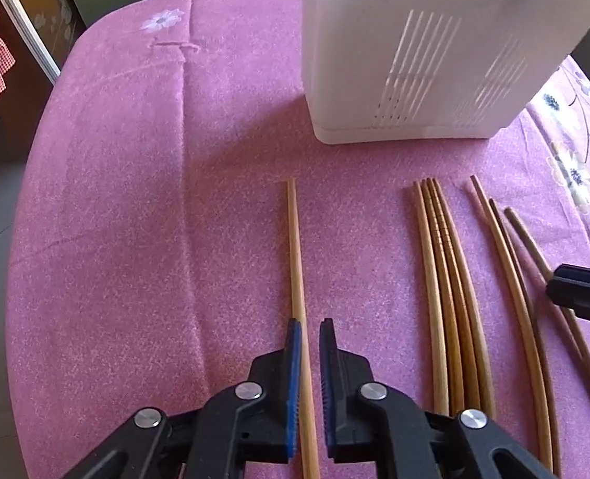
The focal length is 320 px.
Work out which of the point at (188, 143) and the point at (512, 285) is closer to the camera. The point at (512, 285)
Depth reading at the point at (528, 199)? ~174 mm
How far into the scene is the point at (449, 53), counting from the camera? ~112 mm
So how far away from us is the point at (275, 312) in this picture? ~150 mm
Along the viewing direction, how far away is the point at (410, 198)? ~171 mm
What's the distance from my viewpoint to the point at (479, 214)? ~169 mm
